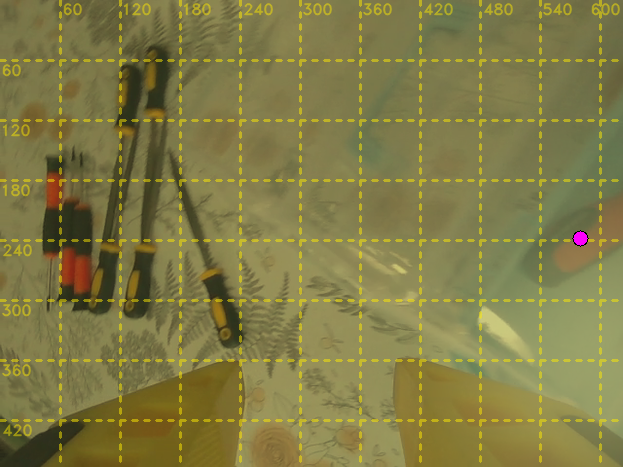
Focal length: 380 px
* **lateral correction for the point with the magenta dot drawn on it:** right
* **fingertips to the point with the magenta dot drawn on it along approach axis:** 13.5 centimeters
